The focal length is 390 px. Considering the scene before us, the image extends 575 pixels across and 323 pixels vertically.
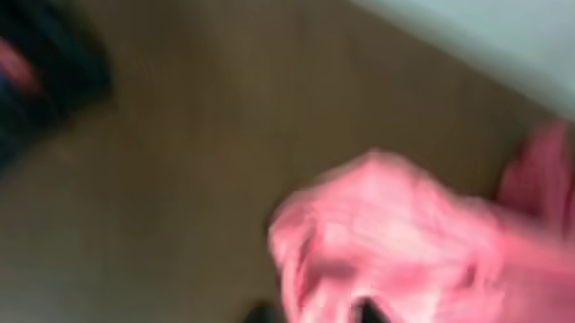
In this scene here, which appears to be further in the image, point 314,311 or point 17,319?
point 314,311

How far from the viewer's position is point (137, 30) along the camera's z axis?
1.400 ft

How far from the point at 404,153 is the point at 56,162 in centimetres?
43.2

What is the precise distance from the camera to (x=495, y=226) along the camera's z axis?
60.7cm

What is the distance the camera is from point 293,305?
1.495ft

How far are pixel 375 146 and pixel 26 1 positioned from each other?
1.343 ft

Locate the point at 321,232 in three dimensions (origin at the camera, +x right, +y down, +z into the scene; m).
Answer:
(0.042, 0.087, 0.474)

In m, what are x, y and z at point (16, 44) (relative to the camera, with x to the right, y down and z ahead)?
(-0.202, -0.087, 0.310)

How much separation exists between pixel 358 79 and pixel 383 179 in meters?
0.145

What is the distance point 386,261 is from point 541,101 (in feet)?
1.685

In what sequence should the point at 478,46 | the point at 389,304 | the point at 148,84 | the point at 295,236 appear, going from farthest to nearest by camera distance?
the point at 478,46, the point at 389,304, the point at 295,236, the point at 148,84

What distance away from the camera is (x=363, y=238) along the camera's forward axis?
501 millimetres

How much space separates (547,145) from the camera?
2.380 feet

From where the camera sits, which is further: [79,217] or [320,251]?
[320,251]

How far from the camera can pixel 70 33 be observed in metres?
0.348

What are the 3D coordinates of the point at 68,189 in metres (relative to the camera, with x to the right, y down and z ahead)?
(-0.201, 0.026, 0.376)

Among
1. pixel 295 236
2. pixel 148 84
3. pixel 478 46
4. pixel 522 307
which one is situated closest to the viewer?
pixel 148 84

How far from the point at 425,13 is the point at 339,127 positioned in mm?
273

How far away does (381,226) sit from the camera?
1.678 ft

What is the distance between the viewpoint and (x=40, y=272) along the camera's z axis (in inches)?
14.01

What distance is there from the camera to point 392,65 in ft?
1.919

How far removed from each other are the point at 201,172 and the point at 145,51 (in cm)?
13.9

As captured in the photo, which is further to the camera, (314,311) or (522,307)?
(522,307)
